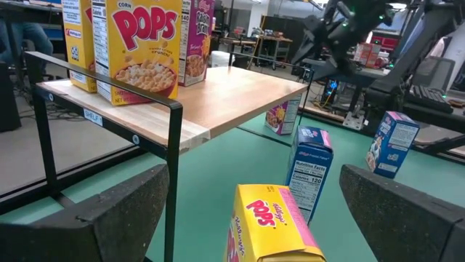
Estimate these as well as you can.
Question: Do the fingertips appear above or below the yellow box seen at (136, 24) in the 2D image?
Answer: The fingertips appear below the yellow box seen at (136, 24) in the 2D image.

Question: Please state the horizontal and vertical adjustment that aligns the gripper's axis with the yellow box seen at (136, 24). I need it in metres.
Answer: The move is 0.098m to the left and 0.076m up.

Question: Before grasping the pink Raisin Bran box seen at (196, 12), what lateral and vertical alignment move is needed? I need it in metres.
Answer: Shift 0.060m to the left and 0.100m up.

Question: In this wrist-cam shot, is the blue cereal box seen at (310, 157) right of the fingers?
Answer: yes

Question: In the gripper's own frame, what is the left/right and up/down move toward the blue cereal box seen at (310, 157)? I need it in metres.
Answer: The alignment correction needed for the blue cereal box seen at (310, 157) in the gripper's frame is 0.078m to the right and 0.064m down.

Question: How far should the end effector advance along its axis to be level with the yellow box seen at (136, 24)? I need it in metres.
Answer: 0.131m forward.

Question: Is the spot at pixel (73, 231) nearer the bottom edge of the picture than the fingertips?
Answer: Yes.

